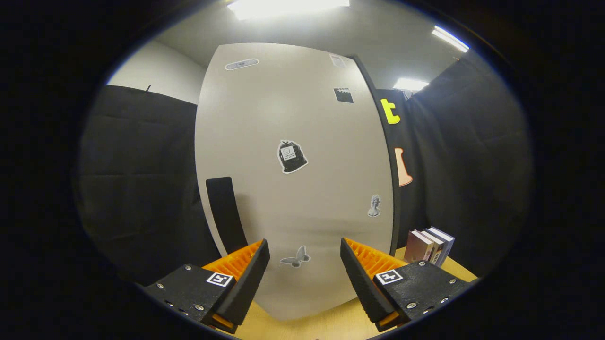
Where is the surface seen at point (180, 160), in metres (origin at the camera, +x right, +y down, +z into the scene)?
(-0.757, -0.075, 0.669)

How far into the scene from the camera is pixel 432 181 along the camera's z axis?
29.48 inches

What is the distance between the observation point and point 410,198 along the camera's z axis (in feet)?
2.743

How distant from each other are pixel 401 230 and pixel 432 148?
673mm

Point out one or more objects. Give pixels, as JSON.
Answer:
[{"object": "wooden worktop", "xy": [325, 326]}]

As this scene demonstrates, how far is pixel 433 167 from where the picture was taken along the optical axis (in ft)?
2.430

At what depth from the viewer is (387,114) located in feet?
2.947

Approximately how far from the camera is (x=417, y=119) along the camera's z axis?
2.665 ft

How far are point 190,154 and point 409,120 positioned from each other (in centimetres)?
152.6

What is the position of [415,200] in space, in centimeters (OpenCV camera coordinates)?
(74.1, 22.8, 82.3)

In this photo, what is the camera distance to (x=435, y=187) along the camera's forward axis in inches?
28.77

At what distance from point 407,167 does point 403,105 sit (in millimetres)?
548

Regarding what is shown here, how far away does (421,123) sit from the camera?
30.79 inches

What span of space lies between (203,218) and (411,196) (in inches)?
53.56

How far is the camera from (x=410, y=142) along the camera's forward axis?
2.805ft
